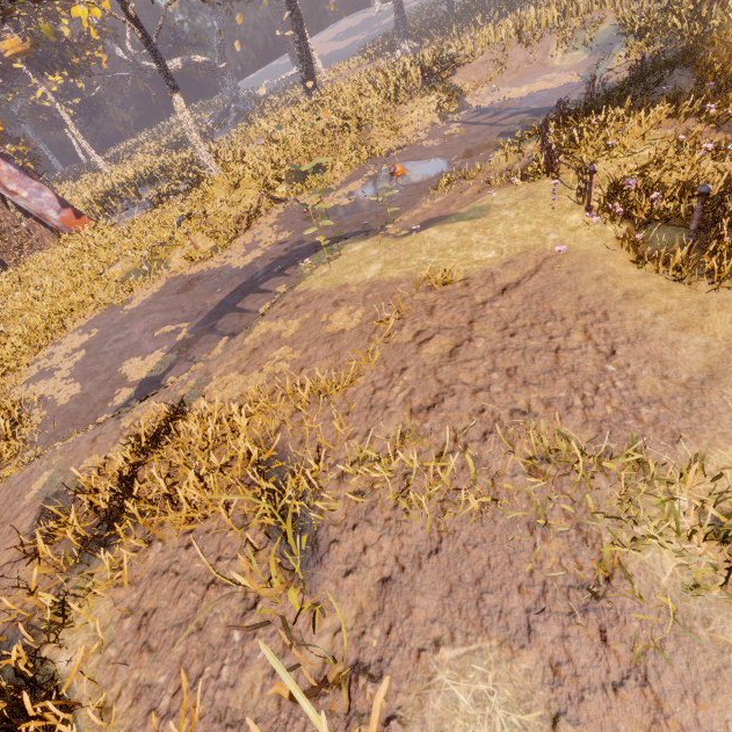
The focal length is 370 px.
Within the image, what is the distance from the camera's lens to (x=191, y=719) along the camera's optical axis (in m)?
3.08

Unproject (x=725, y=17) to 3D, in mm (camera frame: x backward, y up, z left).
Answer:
(-12622, 11790, -12181)

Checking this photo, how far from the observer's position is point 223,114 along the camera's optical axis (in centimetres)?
5512

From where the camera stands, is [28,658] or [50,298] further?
[50,298]

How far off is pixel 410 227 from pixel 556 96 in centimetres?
1259

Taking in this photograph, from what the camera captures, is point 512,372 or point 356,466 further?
point 512,372

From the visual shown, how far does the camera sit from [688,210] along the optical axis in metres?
5.90

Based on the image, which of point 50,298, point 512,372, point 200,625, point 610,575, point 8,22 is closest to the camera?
point 610,575

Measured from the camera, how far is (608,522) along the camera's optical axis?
3263mm

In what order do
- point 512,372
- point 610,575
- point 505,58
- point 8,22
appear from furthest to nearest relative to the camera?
point 8,22, point 505,58, point 512,372, point 610,575

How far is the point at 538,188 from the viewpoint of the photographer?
8.32 meters

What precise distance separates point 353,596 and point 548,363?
11.8 feet

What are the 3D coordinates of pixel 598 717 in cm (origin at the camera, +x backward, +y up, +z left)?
(-244, -232, -153)

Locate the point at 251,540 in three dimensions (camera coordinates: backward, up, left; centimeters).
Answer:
(-383, -180, 119)

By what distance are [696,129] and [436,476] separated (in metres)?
8.46

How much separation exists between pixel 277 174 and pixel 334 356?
15.2m

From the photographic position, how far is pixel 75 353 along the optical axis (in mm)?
10914

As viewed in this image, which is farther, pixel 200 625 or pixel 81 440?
pixel 81 440

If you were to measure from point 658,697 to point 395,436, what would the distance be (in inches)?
117

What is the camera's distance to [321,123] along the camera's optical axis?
22848 mm

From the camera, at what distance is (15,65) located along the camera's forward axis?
34891 mm

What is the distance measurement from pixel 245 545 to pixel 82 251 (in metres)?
19.6

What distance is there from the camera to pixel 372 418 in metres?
4.96
